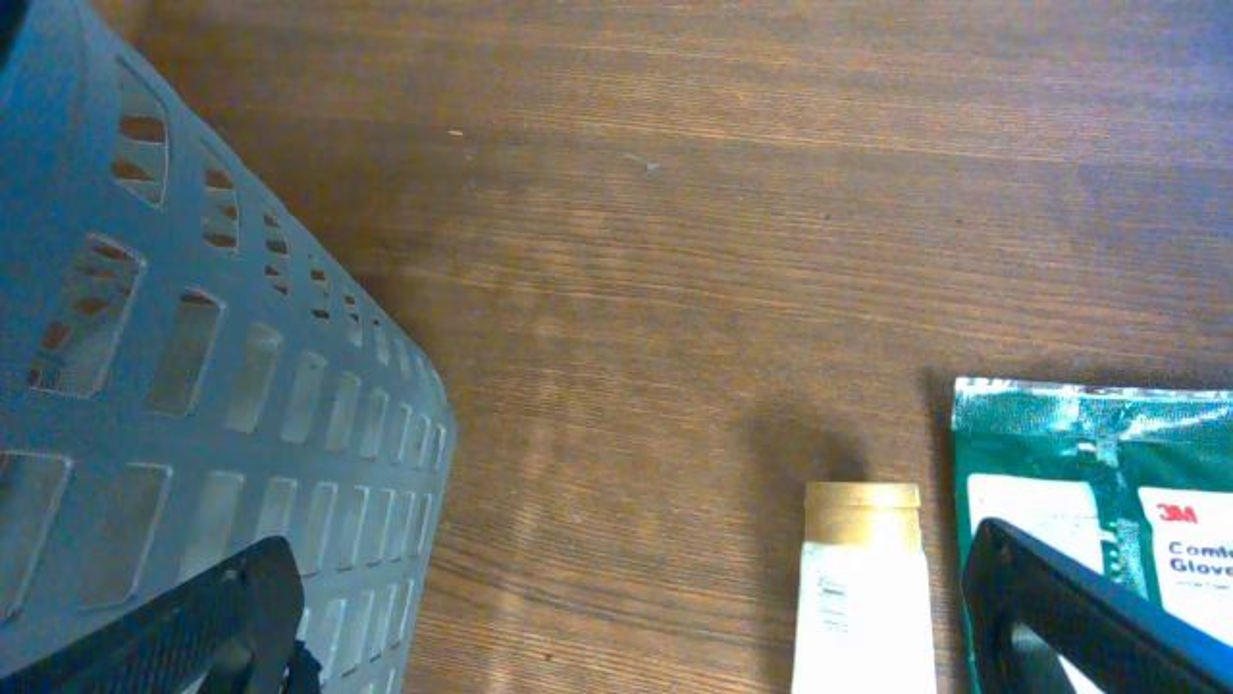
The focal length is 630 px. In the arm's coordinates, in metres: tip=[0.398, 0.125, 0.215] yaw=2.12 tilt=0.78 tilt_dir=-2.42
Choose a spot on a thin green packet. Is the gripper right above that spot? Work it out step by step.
Thin green packet: pixel (1093, 463)
Where the gripper would land: (687, 558)
Offset right in the picture: about 0.183 m
Offset up in the picture: about 0.043 m
Picture right, in the arm's axes = (cos(yaw), sin(yaw)) = (cos(2.12), sin(2.12)) = (-0.522, 0.853)
Picture up, in the arm's axes = (-sin(yaw), cos(yaw)) = (-0.853, -0.522)
Move = offset right * picture right + offset up * picture up = 0.183 * (-0.522, 0.853) + 0.043 * (-0.853, -0.522) = (-0.132, 0.134) m
Goal = tip + move = (0.398, 0.125) + (-0.132, 0.134) = (0.266, 0.259) m
Distance to move = sqrt((-0.132)^2 + 0.134^2) = 0.188 m
Lined up (within 0.02 m)? 0.188 >= 0.02, so no
